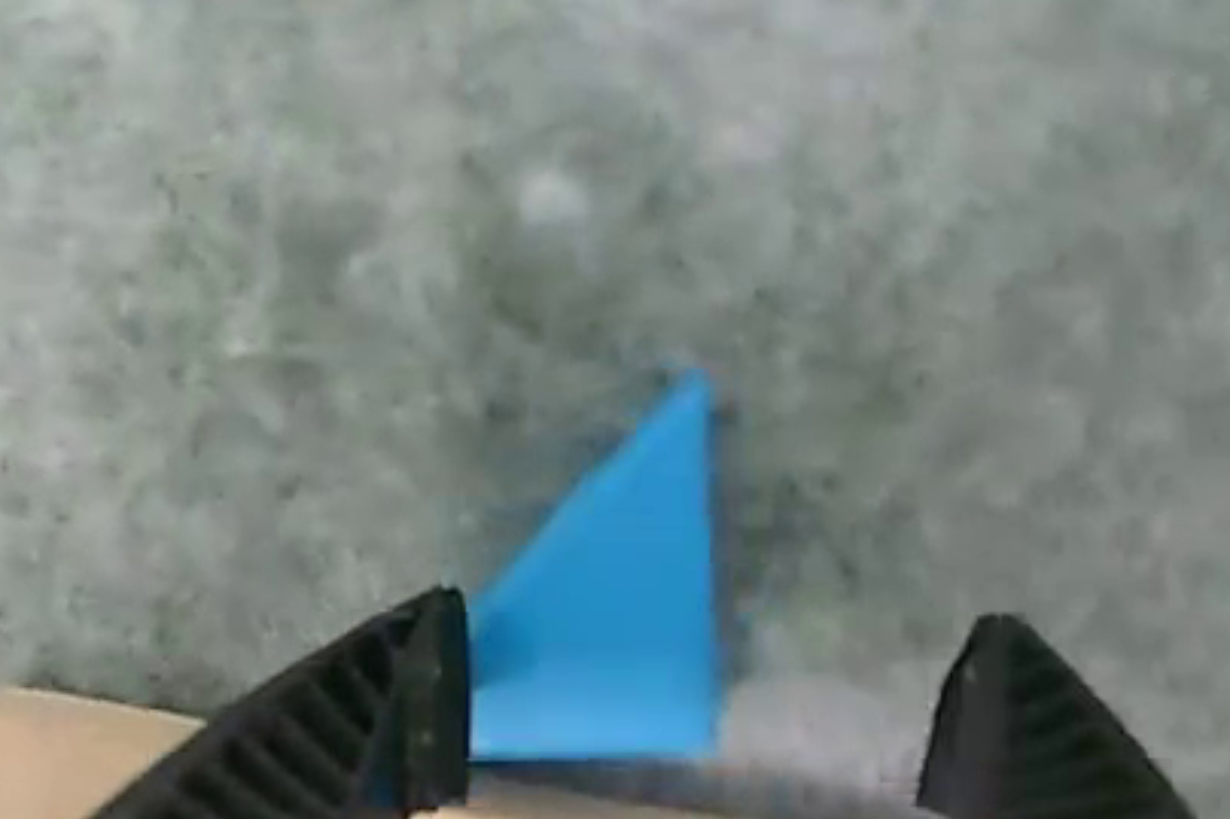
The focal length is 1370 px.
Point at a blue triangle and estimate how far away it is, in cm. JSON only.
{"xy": [595, 628], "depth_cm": 12.1}
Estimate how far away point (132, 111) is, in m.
0.125
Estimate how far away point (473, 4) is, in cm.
12.1
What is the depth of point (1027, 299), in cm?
12.3
